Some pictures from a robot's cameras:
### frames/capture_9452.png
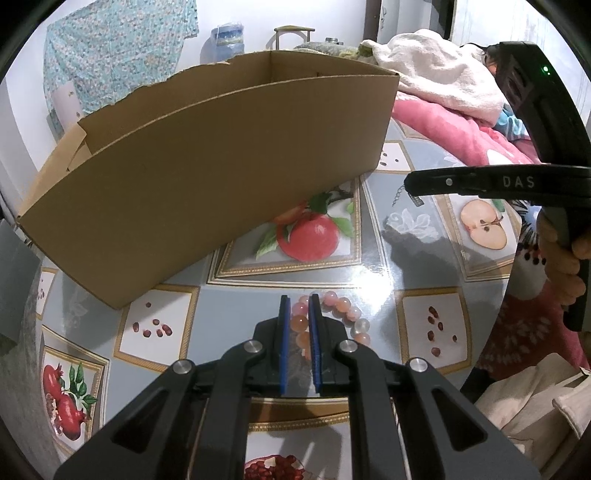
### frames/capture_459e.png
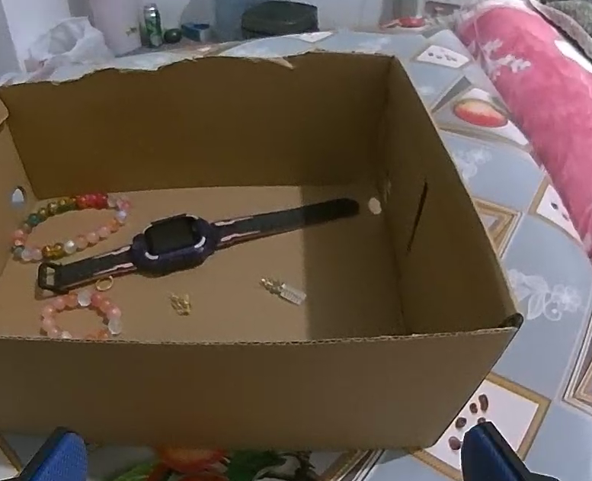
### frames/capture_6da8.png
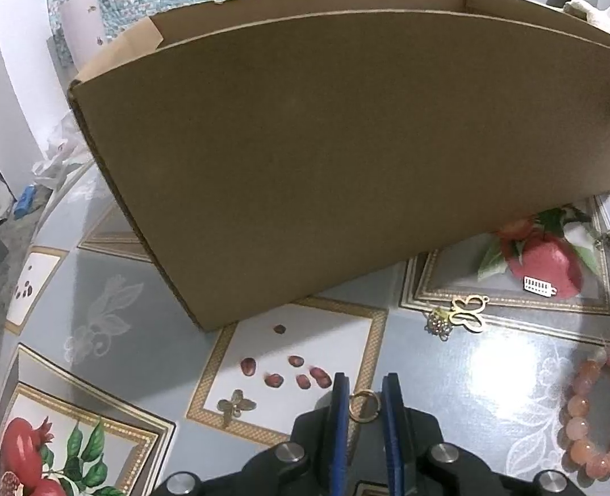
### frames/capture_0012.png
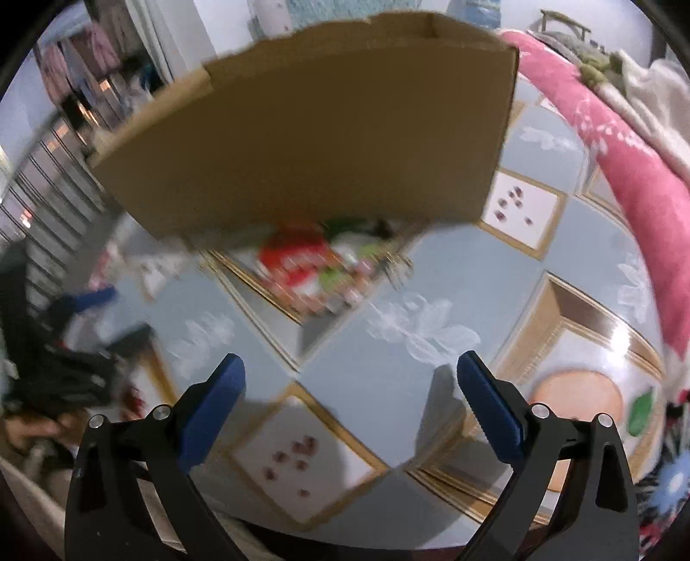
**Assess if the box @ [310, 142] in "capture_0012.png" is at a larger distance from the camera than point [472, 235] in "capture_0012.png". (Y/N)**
N.

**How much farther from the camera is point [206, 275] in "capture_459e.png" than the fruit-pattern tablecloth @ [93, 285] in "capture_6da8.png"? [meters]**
0.124

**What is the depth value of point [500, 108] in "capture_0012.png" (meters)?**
0.086

